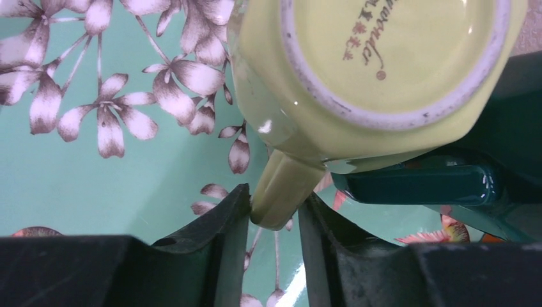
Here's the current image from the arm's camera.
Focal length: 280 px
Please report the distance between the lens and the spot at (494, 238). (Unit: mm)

Approx. 178 mm

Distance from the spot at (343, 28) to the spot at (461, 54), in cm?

Approx. 2.9 cm

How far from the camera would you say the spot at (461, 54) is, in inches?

Approx. 2.6 in

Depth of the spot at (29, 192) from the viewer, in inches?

Approx. 6.8 in

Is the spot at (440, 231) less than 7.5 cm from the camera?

No

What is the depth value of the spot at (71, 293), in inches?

Approx. 1.2 in

